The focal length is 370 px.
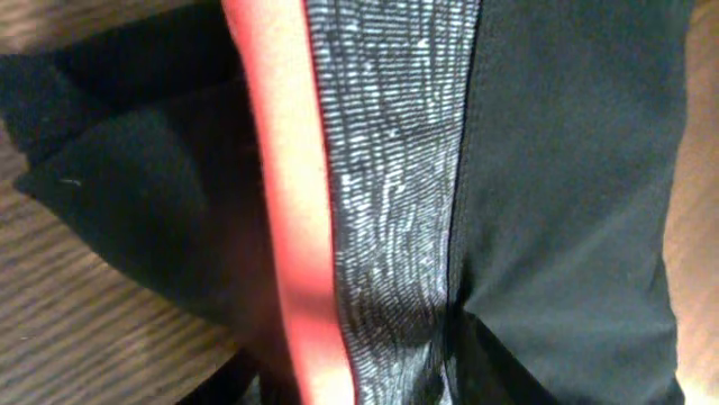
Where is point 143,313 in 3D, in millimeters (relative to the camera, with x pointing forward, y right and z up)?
(77, -46, -24)

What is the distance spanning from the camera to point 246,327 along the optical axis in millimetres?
81

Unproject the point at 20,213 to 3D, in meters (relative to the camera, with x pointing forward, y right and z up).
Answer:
(0.064, -0.060, -0.002)

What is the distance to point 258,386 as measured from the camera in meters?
0.071

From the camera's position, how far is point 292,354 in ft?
0.249

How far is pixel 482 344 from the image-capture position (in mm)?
73

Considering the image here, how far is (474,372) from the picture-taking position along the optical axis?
7.3 cm

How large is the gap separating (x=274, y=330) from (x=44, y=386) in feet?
0.146

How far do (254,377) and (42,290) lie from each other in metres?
0.043

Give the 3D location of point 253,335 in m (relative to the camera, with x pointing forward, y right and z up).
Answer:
(0.079, -0.022, -0.029)

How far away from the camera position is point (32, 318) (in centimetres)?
6.8

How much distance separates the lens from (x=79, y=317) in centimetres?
7.2

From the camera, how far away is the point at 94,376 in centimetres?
7.4

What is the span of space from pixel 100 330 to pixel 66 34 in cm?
5.7

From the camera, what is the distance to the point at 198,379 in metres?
0.085
